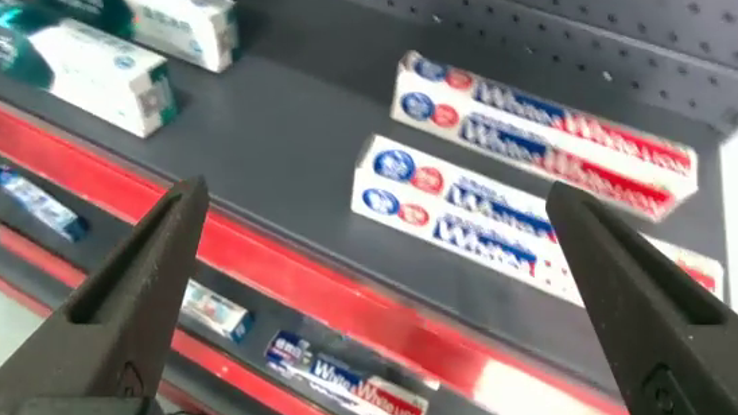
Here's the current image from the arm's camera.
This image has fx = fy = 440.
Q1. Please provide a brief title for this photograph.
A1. Gripper Above Boxed Goods on Shelves

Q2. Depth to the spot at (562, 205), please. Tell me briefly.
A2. Close to 0.120 m.

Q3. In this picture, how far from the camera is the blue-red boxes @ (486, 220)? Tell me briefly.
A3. Depth: 0.260 m.

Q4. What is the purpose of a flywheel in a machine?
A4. A flywheel stores rotational energy and helps to keep the speed of rotation steady.

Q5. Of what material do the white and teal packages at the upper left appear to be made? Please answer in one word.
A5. Cardboard

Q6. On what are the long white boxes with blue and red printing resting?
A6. They are resting on dark grey shelves.

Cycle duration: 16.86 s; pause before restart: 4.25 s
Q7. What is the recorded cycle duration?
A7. The recorded cycle duration is 16.86 s.

